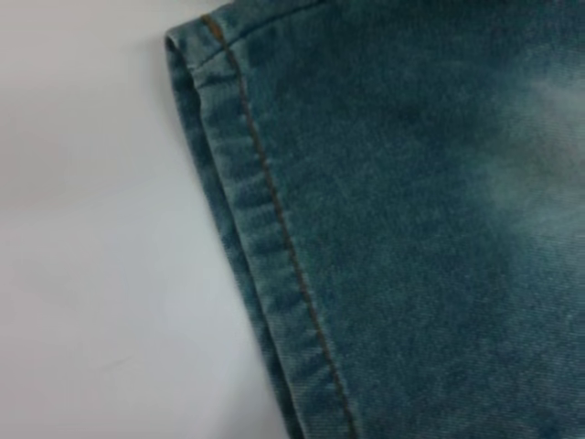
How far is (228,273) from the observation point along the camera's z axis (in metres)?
0.20

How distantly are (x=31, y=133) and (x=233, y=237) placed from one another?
0.08 metres

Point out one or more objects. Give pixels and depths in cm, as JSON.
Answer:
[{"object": "stitched hem", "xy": [266, 237], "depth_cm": 19.7}]

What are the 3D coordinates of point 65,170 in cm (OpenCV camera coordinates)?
(-8.0, -1.9, 20.3)

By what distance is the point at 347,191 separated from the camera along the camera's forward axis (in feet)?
0.65

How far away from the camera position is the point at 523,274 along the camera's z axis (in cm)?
19.5

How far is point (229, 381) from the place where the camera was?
19.8 cm

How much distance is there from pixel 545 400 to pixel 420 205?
79 mm

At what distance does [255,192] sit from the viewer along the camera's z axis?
198mm

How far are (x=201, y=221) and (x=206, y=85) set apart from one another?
1.89 inches

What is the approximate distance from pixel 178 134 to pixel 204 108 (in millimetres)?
15

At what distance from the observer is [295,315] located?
195 mm

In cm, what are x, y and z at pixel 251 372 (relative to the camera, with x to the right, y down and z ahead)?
(-1.2, 5.3, 19.8)

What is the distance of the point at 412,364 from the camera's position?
194 mm

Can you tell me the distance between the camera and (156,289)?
0.20 m
